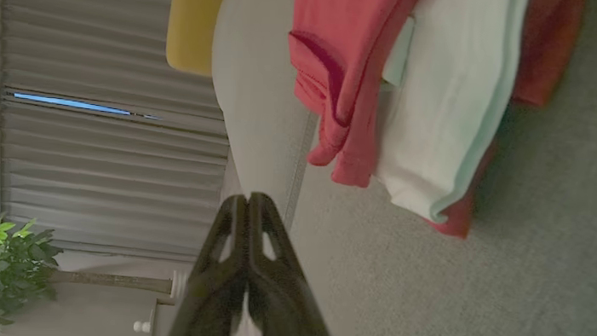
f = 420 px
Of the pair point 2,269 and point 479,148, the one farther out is point 2,269.
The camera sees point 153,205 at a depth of 13 feet.
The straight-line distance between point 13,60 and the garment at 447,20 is 13 feet.
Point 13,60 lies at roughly 11 feet from the camera.
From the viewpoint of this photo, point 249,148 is 3 feet away.
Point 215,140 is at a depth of 13 feet.
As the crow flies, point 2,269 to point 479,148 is 12 feet.
